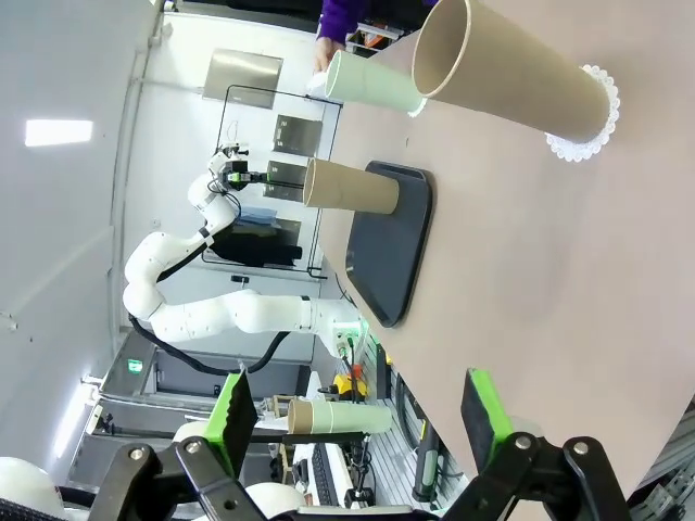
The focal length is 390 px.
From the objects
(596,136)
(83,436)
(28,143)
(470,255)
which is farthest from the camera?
(83,436)

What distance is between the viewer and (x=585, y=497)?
0.07 m

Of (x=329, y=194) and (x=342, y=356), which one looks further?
(x=342, y=356)

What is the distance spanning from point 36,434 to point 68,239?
1650 mm

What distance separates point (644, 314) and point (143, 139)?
15.004 ft

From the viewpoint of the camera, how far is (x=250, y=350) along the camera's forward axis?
15.942 feet

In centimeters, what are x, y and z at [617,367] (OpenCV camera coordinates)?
(20.7, 7.4, 24.5)

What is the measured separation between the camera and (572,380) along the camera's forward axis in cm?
28.6

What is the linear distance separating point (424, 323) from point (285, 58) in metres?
4.18

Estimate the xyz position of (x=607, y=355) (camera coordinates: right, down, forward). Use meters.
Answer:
(0.204, 0.066, 0.256)

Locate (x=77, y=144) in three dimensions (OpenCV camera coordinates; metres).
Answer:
(-2.193, -1.028, 2.532)

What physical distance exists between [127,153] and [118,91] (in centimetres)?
77.2

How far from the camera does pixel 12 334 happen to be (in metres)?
1.92

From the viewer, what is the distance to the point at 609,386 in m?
0.25

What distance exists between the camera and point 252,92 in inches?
153.65

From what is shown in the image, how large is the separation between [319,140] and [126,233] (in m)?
2.50

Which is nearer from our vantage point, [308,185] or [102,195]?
[308,185]

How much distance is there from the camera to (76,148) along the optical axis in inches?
99.35

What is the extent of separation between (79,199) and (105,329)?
1749mm

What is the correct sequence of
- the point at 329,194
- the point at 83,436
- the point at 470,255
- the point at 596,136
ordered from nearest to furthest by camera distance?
the point at 596,136, the point at 470,255, the point at 329,194, the point at 83,436

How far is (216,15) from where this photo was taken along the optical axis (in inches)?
136.66

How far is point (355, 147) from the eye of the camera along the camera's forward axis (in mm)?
991

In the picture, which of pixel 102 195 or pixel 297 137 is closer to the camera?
pixel 102 195
